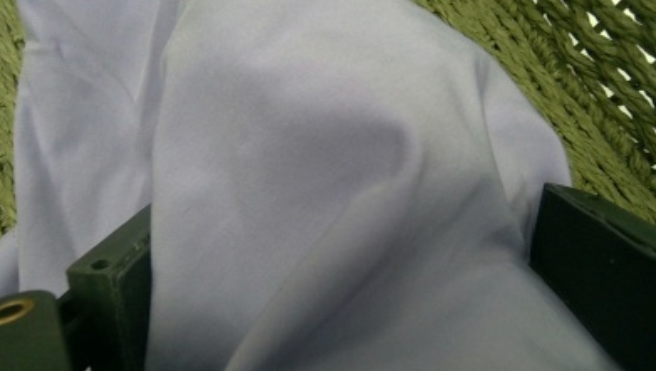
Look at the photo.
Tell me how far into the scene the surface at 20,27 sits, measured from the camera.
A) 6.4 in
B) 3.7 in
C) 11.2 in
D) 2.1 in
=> A
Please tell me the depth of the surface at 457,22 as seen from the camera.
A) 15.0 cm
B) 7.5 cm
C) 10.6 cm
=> A
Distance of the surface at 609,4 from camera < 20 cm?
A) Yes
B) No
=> A
